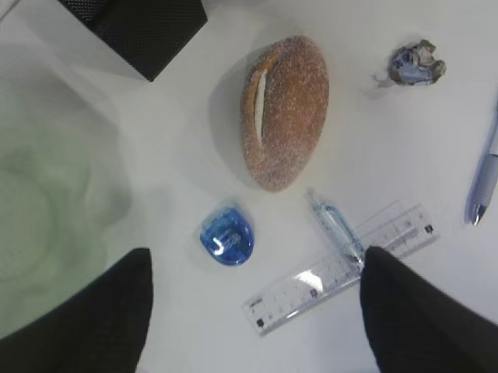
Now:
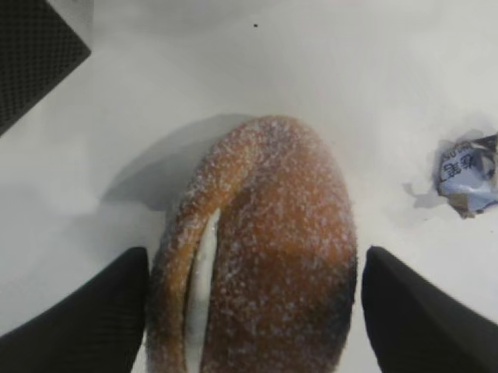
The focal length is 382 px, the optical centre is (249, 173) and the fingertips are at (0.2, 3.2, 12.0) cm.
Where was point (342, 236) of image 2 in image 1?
[317, 74]
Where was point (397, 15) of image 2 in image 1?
out of view
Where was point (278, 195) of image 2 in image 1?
[290, 59]
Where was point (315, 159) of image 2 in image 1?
[308, 47]
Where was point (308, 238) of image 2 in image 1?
[301, 73]
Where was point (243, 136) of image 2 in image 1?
[277, 43]
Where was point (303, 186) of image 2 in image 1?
[300, 55]
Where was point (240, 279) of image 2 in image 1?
[275, 91]
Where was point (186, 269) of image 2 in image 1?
[254, 90]
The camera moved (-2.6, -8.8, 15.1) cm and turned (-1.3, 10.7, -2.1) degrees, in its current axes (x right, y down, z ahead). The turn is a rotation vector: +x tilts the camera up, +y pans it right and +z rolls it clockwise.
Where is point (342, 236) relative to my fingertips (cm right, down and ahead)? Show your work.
Match in image 1: (317, 74)
Lens distortion: small
With the camera's turn undone = (317, 74) rotated by (1.3, -10.7, 2.1) degrees = (249, 68)
Parallax in y = 68 - 236 = -168 px
Pixels from centre = 68 - 173 = -105 px
Depth = (focal length × move down - pixels from centre × move ahead) / parallax = (382 × (-8.8) - (-105) × 15.1) / (-168) = (-3361.6 - (-1585.5)) / (-168) = -1776.1 / (-168) = 10.6 cm
Right of the camera = (x - centre x) × depth / focal length = (342 - 249) × 10.6 / 382 = 2.6 cm
Down from the camera = (y - centre y) × depth / focal length = (236 - 173) × 10.6 / 382 = 1.7 cm
Offset = (right, down, depth) - fingertips = (2.6, 1.7, 10.6) - (0.2, 3.2, 12.0) = (2.4, -1.5, -1.4) cm
Is that point where the fingertips would close? no
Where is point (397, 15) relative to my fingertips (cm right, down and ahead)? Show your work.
Match in image 1: out of view, so can't triangulate
Depth by eye ≈ 16.7 cm
Right of the camera = (x - centre x) × depth / focal length = (397 - 249) × 16.7 / 382 = 6.5 cm
Down from the camera = (y - centre y) × depth / focal length = (15 - 173) × 16.7 / 382 = -6.9 cm
Offset = (right, down, depth) - fingertips = (6.5, -6.9, 16.7) - (0.2, 3.2, 12.0) = (6.3, -10.1, 4.7) cm
Is that point where the fingertips would close? no
